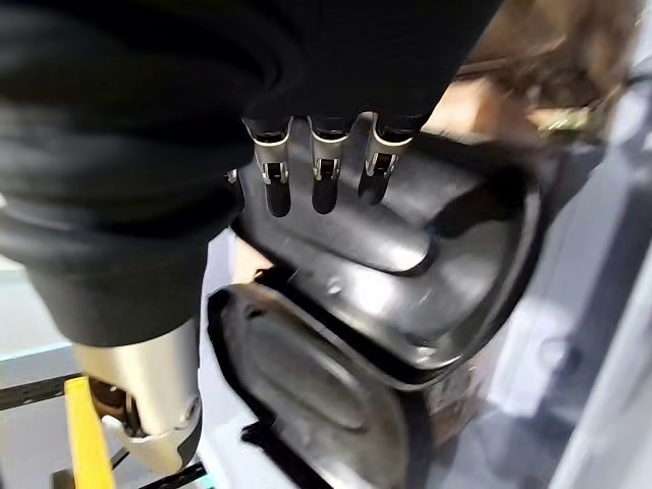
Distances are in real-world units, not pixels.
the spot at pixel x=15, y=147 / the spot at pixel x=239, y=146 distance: 3cm
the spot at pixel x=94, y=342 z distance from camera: 7cm
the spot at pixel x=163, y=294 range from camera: 7cm
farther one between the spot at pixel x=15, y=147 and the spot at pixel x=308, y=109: the spot at pixel x=308, y=109
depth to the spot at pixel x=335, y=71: 6cm
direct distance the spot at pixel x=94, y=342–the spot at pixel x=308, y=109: 7cm
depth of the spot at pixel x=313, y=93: 7cm
